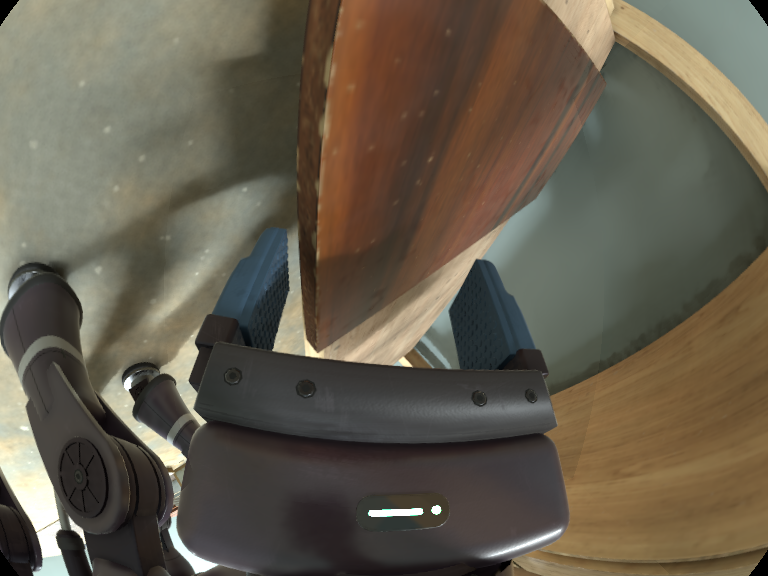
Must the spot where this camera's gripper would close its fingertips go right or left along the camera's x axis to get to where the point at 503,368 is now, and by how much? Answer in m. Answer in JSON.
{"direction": "right", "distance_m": 0.047}

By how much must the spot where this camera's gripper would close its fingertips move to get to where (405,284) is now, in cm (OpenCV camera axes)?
(2.3, 0.3, 12.7)

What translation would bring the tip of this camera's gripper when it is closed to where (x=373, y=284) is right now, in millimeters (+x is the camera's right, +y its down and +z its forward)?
(-5, 4, 69)

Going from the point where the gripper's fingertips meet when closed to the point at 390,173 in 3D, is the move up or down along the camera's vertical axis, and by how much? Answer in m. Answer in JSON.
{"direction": "up", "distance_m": 0.043}

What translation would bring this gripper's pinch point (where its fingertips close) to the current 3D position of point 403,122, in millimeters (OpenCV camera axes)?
(10, -57, -37)

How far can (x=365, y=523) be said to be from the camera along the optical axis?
40 mm

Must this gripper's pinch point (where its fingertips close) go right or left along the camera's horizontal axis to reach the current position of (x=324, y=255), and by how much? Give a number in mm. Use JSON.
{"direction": "left", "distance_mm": 25}

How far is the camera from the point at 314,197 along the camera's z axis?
0.323 feet

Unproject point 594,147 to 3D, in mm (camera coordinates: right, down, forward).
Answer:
(439, -293, 416)

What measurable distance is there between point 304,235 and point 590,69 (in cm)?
32.6

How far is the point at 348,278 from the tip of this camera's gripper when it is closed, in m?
0.037

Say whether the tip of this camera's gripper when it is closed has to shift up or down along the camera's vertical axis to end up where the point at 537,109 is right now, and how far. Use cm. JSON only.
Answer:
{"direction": "up", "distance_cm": 13.2}

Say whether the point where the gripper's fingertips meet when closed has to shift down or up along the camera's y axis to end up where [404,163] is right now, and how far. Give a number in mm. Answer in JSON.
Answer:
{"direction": "up", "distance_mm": 49}

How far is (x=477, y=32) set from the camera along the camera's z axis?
0.239 feet

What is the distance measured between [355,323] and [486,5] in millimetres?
233

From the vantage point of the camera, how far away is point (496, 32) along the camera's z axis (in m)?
0.077

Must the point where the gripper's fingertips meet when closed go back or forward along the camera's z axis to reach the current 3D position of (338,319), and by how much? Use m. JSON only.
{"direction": "forward", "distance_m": 0.071}

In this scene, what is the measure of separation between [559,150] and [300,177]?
0.399 meters

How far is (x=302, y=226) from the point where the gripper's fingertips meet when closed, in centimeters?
4.1

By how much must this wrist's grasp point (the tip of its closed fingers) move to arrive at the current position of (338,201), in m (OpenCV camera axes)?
(-0.015, -0.027, -0.026)
